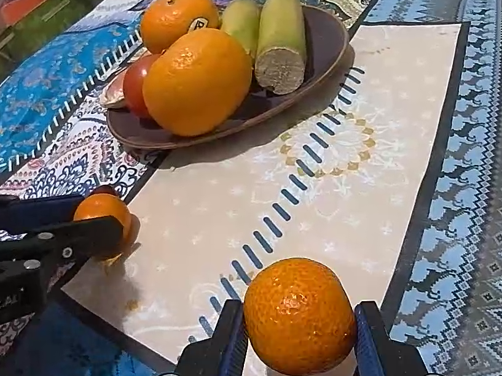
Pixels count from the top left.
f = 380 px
[request] For someone facing the camera, would it be right to tell them the big orange at [200, 79] is on their left compared to the small orange at [299, 317]?
[reply] No
[request] Which way, right or left, should the view swing so the shot moves off the small orange at [299, 317] and onto the big orange at [200, 79]?
[reply] Left
